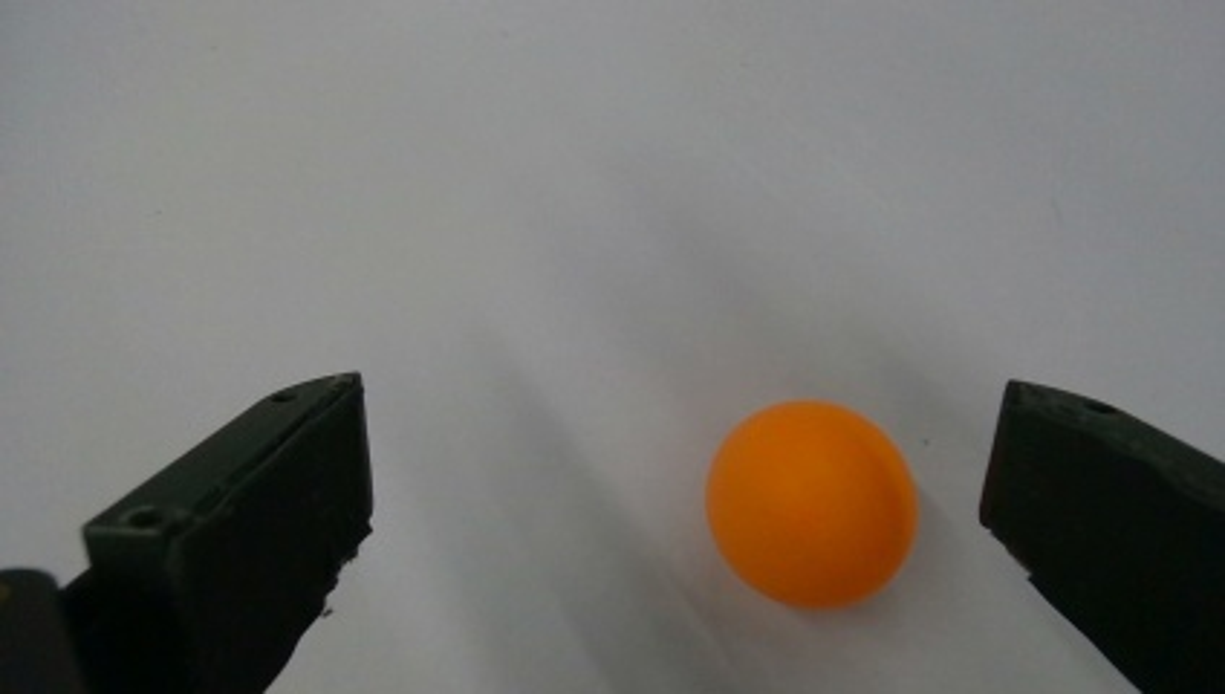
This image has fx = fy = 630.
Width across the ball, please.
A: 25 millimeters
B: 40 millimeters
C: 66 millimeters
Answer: B
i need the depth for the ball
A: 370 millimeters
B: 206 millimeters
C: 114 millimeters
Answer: C
